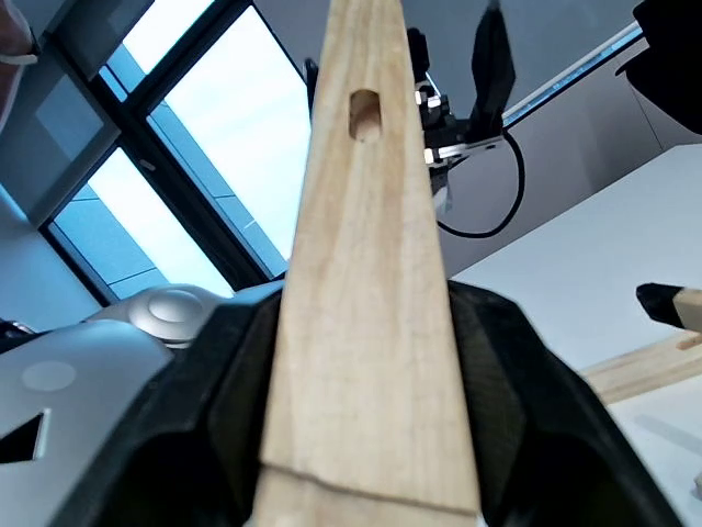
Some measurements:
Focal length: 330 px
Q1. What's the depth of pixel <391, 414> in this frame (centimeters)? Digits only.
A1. 6.4

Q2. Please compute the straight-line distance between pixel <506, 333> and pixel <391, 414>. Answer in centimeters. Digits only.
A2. 2.6

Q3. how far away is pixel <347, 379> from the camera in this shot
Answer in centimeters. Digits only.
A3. 6.7

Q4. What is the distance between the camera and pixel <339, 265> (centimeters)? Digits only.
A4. 8.1

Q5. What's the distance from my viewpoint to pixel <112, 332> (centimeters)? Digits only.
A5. 21.2

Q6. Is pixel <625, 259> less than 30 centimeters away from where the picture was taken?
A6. nope

